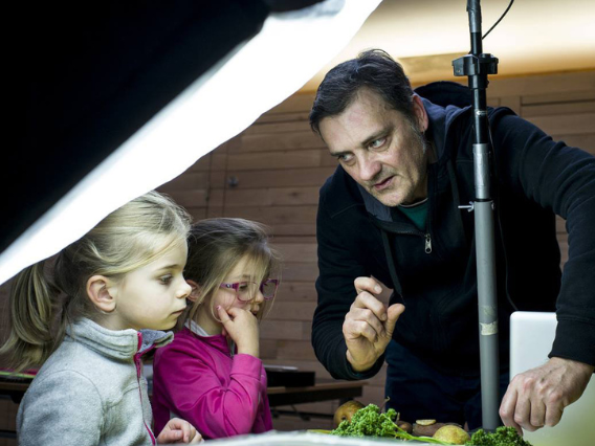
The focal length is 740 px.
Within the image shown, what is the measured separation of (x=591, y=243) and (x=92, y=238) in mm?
840

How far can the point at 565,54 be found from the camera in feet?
12.9

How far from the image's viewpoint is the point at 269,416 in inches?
69.2

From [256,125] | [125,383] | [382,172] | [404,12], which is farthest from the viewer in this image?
[256,125]

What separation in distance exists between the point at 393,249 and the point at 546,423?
74cm

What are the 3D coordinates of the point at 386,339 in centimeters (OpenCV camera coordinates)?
(16, 21, 132)

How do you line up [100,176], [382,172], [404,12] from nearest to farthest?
[100,176], [382,172], [404,12]

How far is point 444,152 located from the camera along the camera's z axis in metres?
1.52

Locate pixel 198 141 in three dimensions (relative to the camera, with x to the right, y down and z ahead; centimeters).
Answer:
(-6, -5, 43)

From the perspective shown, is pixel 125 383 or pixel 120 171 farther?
pixel 125 383

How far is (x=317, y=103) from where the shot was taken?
1.52m

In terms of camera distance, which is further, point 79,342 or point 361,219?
point 361,219

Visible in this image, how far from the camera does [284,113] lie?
475 centimetres

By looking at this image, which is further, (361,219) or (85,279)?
(361,219)

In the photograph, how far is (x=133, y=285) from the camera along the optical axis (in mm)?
1317

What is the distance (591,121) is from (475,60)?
317 centimetres

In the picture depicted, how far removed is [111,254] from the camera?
1.31 metres

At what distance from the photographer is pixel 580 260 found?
107 centimetres

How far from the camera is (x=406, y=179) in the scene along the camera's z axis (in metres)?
1.49

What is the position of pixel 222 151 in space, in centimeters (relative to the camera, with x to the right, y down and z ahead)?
(-49, -47, 491)

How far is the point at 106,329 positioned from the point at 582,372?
2.44ft

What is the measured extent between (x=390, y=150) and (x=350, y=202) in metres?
0.23

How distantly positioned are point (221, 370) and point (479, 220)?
75cm
